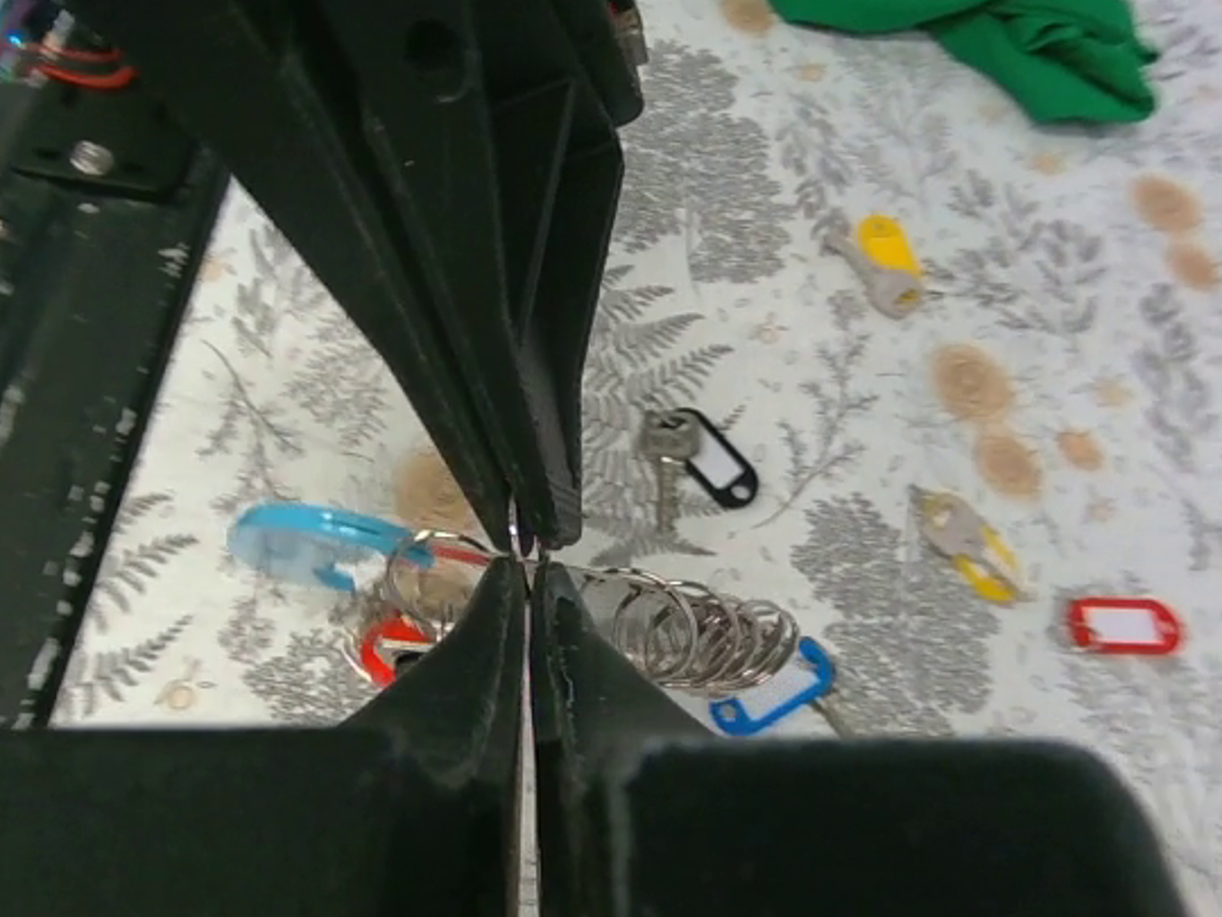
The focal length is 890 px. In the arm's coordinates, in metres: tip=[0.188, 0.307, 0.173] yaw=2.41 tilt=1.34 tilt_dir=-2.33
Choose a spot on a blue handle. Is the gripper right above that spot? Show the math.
Blue handle: at (732, 714)
Where the gripper would land: (462, 752)
Offset right in the picture ~ 0.094 m
Offset up in the picture ~ 0.015 m
Picture right, in the arm's axes = (cos(yaw), sin(yaw)) = (cos(2.41), sin(2.41)) = (-0.744, 0.668)
Picture up, in the arm's axes = (-sin(yaw), cos(yaw)) = (-0.668, -0.744)
Move = offset right * picture right + offset up * picture up = 0.094 * (-0.744, 0.668) + 0.015 * (-0.668, -0.744) = (-0.080, 0.052) m
Goal = tip + move = (0.188, 0.307) + (-0.080, 0.052) = (0.108, 0.359) m
Length of the move = sqrt((-0.080)**2 + 0.052**2) = 0.095 m
Lined up (within 0.02 m)? 0.095 >= 0.02, so no
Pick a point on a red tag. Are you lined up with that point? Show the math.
Red tag: at (1107, 623)
Where the gripper would land: (462, 752)
Offset right in the picture ~ 0.250 m
Offset up in the picture ~ 0.054 m
Picture right, in the arm's axes = (cos(yaw), sin(yaw)) = (cos(2.41), sin(2.41)) = (-0.744, 0.668)
Picture up, in the arm's axes = (-sin(yaw), cos(yaw)) = (-0.668, -0.744)
Move = offset right * picture right + offset up * picture up = 0.250 * (-0.744, 0.668) + 0.054 * (-0.668, -0.744) = (-0.222, 0.127) m
Goal = tip + move = (0.188, 0.307) + (-0.222, 0.127) = (-0.034, 0.434) m
Length of the move = sqrt((-0.222)**2 + 0.127**2) = 0.256 m
Lined up (within 0.02 m)? 0.256 >= 0.02, so no
